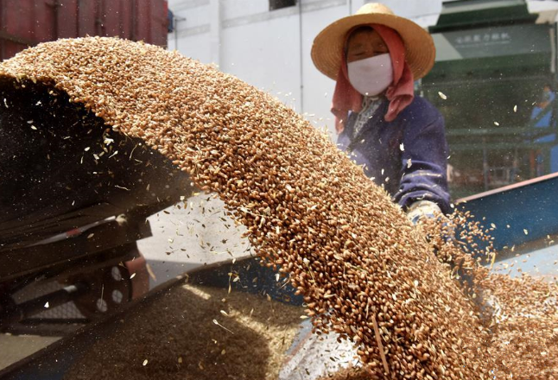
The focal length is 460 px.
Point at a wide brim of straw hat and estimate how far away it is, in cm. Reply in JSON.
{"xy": [367, 16], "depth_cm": 148.6}
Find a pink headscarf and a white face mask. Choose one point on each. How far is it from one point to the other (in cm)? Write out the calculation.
Pink headscarf: pixel (393, 91), depth ≈ 153.9 cm
White face mask: pixel (370, 74), depth ≈ 152.4 cm
Gap in the image plane ≈ 9.4 cm
Depth gap = 153.9 - 152.4 = 1.5 cm
Distance = √(gap in the image plane² + depth gap²) = √(9.4² + 1.5²) = 9.5 cm
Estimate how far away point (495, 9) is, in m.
2.059
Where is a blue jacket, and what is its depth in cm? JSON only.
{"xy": [398, 155], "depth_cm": 154.1}
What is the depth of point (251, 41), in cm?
193.1
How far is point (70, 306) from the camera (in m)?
1.567
